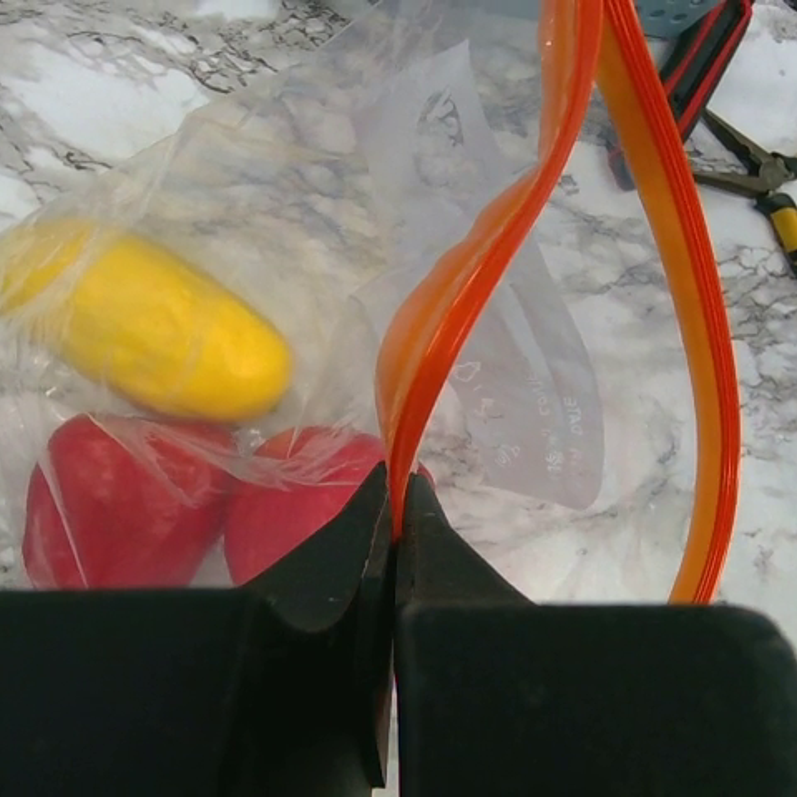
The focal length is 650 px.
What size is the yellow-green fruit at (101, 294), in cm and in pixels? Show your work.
Actual size ~ 12.8 cm
Edges: (9, 232), (270, 409)
Apparent size = sqrt((270 - 9)**2 + (409 - 232)**2) = 315 px
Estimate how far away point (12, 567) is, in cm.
26.9
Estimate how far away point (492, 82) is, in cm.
33.9
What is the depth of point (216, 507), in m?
0.26
